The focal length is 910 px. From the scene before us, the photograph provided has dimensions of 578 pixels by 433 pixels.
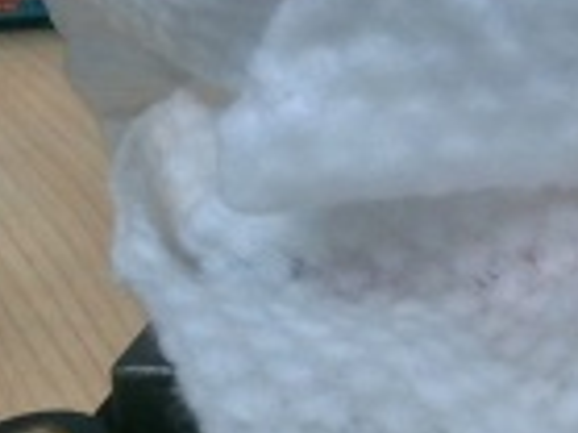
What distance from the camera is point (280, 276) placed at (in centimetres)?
8.5

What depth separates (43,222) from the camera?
0.25 m

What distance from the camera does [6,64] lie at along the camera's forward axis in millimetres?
291

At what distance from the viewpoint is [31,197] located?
0.829 feet

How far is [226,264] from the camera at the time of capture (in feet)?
0.28

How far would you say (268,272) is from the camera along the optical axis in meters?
0.09

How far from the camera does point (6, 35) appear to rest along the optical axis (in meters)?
0.30

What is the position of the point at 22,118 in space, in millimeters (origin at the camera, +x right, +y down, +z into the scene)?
(-72, -27, 274)

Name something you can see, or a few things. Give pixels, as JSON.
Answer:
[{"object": "wipe", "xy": [501, 364]}]

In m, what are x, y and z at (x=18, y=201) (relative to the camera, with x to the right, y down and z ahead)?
(-0.067, -0.004, 0.252)

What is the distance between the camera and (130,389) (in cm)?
7.7
